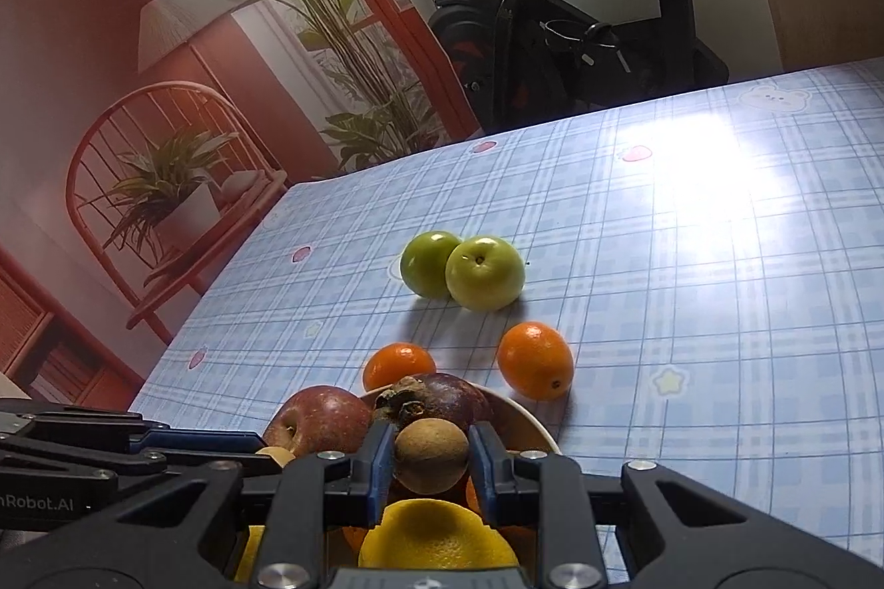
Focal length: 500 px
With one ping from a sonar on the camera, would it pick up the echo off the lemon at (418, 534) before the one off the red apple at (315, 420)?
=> Yes
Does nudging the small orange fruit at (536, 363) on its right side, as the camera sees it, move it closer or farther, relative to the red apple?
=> Closer
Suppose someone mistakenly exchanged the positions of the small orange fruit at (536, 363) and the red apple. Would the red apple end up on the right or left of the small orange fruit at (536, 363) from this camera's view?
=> Right
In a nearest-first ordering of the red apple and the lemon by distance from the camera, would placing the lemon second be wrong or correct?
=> Wrong
